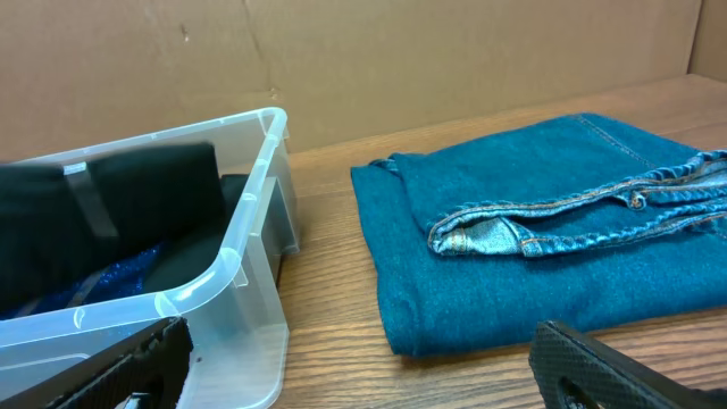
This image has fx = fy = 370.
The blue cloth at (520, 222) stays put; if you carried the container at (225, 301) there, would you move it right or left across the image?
Right.
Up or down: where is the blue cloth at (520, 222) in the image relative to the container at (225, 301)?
Up.
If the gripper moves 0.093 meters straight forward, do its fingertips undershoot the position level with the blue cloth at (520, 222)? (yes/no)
Yes.
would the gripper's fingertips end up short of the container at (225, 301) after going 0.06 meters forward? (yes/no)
Yes.
